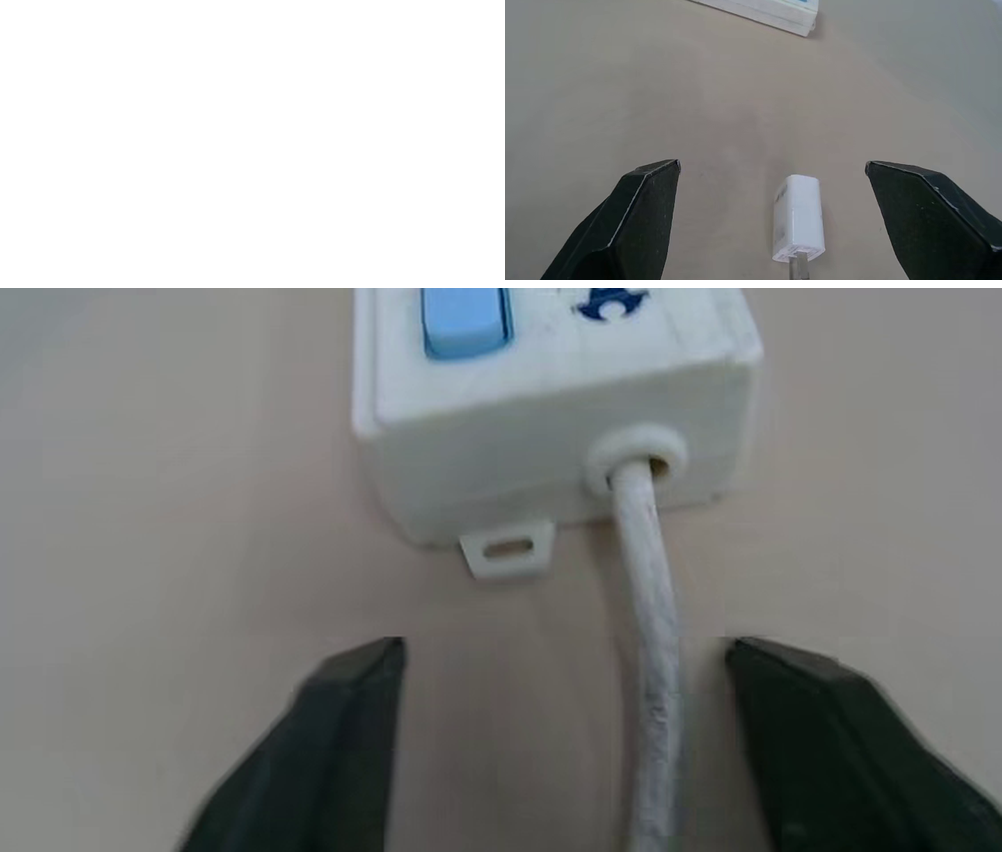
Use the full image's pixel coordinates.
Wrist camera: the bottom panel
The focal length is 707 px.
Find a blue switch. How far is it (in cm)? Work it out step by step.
Pixel: (462, 305)
Edges: (422, 310), (505, 302)
Apparent span = sqrt((505 - 422)^2 + (310 - 302)^2) = 83 px
True span ≈ 1.2 cm
Distance = focal length * true span / apparent span = 707 * 1.2 / 83 = 10.2 cm
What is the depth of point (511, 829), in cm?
10.1
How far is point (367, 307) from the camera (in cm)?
11.3
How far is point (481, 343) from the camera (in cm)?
10.1
